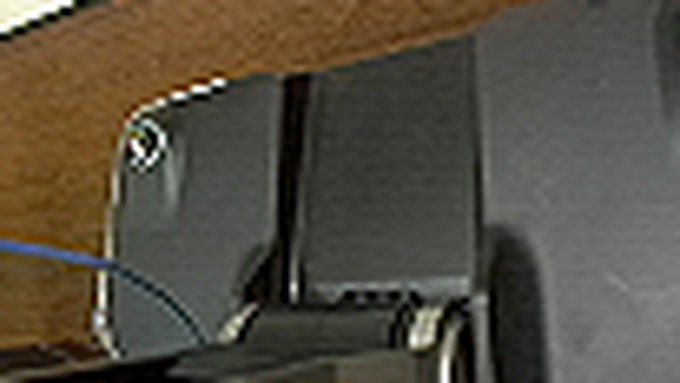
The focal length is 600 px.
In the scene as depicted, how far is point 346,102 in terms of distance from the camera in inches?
23.58

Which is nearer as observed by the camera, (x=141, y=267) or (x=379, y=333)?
(x=379, y=333)

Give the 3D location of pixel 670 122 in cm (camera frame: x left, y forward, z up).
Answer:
(-22.4, 41.9, 4.7)

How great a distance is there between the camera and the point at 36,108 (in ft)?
3.710

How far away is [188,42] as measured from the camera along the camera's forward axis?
976 millimetres

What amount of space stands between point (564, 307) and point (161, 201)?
410 mm

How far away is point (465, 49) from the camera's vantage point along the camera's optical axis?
1.806 feet

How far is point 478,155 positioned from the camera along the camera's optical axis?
474 mm

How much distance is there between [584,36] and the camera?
455 millimetres

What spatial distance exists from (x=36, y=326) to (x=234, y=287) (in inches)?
28.01

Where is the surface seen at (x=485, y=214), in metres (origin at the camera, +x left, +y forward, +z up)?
(-0.108, 0.454, -0.017)

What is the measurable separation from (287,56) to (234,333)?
460mm

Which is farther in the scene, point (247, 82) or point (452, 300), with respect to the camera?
point (247, 82)

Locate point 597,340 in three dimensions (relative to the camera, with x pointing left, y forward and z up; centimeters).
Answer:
(-17.0, 40.4, -9.9)

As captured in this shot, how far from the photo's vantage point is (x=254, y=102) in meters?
0.599

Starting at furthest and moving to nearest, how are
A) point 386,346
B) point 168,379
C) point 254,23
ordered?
point 254,23 > point 386,346 > point 168,379

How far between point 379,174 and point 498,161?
12.4 cm

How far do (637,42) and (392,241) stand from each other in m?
0.238

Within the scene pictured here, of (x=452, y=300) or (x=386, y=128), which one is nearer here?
(x=452, y=300)

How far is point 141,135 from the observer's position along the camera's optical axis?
2.126 feet

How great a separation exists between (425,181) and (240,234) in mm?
181

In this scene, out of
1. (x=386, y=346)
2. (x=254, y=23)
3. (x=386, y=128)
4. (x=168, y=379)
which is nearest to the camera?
(x=168, y=379)

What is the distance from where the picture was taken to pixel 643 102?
428mm
